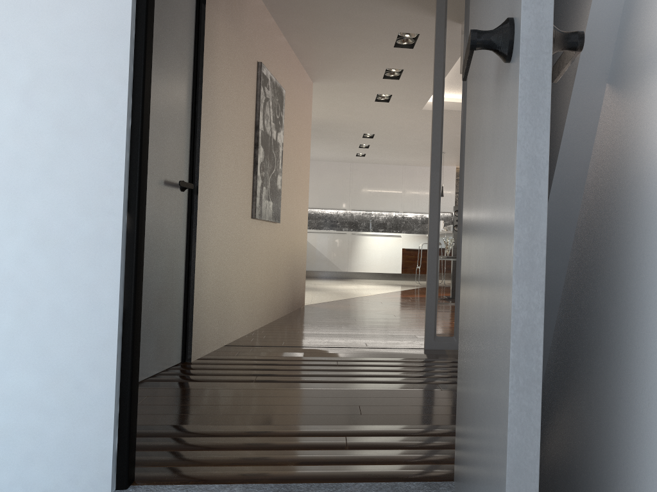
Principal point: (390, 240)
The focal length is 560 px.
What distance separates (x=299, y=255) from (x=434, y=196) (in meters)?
2.49

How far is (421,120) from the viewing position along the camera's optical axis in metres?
8.00

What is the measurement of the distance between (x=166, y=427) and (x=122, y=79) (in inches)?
47.9

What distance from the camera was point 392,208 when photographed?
40.3ft

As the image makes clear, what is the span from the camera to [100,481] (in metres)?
1.47

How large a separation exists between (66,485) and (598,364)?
53.8 inches

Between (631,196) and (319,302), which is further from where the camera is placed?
(319,302)

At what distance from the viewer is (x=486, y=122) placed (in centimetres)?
107

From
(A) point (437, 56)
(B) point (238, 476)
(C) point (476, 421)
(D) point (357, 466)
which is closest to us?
(C) point (476, 421)

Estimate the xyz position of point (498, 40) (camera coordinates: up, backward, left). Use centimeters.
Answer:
(27, -77, -15)

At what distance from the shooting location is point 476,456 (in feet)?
3.44

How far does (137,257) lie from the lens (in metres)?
1.52

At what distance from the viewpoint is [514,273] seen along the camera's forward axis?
70cm

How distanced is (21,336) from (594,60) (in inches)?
58.5

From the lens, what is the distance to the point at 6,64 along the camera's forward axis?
57.2 inches

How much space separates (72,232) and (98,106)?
13.3 inches

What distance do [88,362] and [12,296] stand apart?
26 centimetres

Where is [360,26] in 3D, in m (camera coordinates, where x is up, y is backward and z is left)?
(1.77, -4.67, 0.25)

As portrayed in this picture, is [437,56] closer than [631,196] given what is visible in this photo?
No

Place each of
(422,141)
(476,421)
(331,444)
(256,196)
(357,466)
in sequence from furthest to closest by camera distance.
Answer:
1. (422,141)
2. (256,196)
3. (331,444)
4. (357,466)
5. (476,421)

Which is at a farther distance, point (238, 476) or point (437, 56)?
point (437, 56)

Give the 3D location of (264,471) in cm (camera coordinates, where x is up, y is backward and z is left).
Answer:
(-68, -166, 37)

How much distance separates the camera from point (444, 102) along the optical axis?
3845mm
